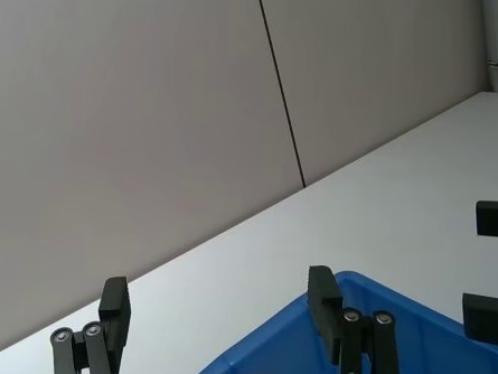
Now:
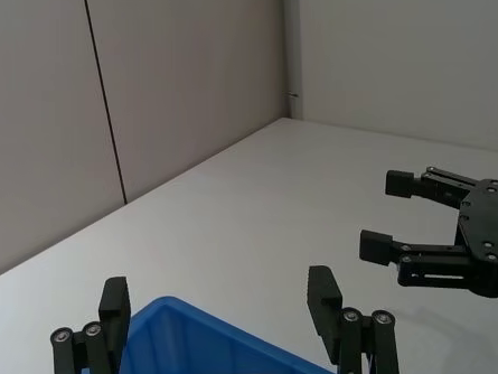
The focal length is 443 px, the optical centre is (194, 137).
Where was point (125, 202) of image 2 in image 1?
[304, 184]
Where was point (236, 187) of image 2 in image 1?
[426, 169]
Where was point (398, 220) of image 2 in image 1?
out of view
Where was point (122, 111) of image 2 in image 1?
[298, 95]
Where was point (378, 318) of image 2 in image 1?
on the gripper
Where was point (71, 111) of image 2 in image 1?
[248, 98]
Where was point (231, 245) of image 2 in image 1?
[420, 229]
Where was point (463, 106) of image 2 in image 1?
out of view
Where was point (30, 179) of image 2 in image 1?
[215, 163]
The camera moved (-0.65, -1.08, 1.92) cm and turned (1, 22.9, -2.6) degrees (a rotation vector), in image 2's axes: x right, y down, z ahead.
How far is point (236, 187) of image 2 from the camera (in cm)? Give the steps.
Same point in image 1: (426, 169)
Lens distortion: small
Without the rotation = (426, 169) rotated by (-1, -22.9, 2.6) degrees = (229, 178)
Parallax in y = 178 - 187 = -9 px, too small to triangulate
Estimated depth ~ 65.9 cm
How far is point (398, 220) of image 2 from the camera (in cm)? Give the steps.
Same point in image 1: out of view, so can't triangulate
Estimated depth ~ 54.9 cm
